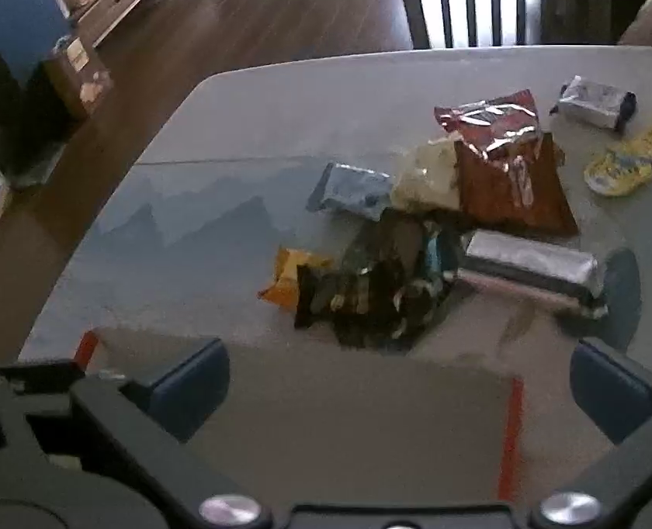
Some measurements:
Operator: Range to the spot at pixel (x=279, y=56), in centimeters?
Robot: ~224.0cm
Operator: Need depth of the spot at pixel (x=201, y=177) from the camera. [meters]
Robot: ~0.612m
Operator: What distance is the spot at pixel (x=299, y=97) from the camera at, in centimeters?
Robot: ~65.3cm
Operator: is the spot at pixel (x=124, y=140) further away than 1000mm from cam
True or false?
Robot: true
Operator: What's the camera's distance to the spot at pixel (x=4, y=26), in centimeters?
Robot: ~185.9cm
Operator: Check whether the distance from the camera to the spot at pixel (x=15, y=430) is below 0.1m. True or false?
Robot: true
